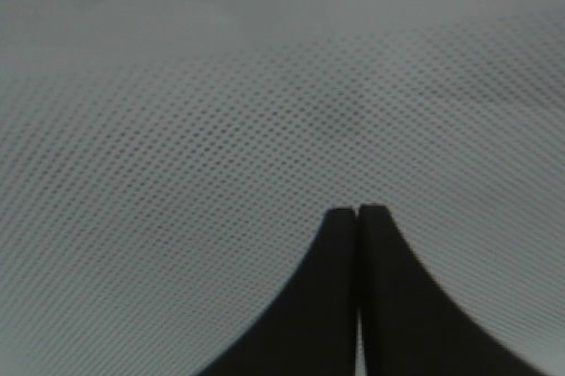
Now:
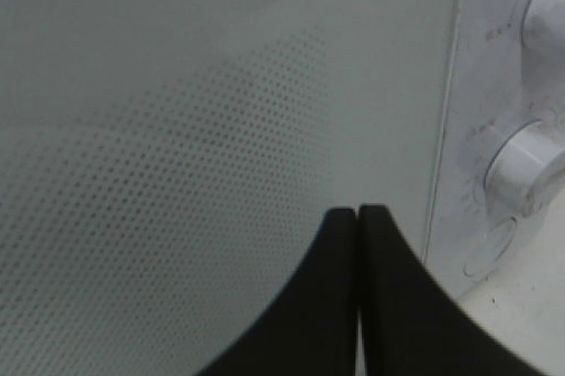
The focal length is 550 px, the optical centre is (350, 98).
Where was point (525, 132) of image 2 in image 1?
out of view
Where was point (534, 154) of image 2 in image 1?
out of view
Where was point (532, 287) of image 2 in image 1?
out of view
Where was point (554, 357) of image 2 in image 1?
out of view
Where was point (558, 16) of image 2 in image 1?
out of view
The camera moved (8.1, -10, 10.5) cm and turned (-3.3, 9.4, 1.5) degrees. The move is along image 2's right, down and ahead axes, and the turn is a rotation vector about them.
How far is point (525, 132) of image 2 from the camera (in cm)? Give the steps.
Same point in image 1: out of view, so can't triangulate
Estimated depth: about 21.5 cm
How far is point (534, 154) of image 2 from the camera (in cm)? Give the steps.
Same point in image 1: out of view, so can't triangulate
Estimated depth: about 20.9 cm
